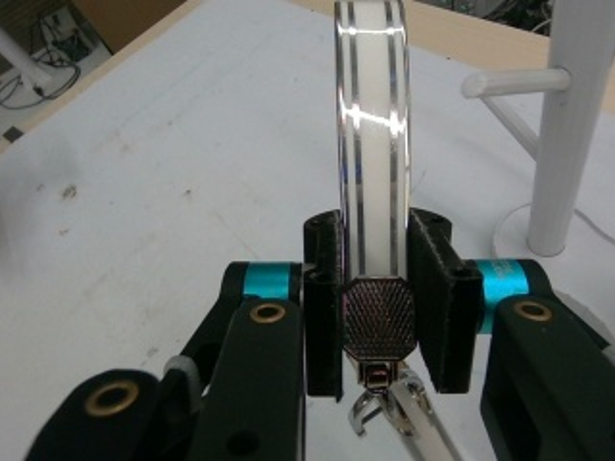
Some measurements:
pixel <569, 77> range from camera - 5.4 inches.
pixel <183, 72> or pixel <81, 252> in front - Pixel <81, 252>.
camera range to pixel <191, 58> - 20.4 inches.
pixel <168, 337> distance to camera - 12.1 inches.
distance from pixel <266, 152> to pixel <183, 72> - 8.2 inches.
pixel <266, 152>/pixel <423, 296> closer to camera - Pixel <423, 296>.
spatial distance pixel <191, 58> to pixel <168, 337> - 14.2 inches.
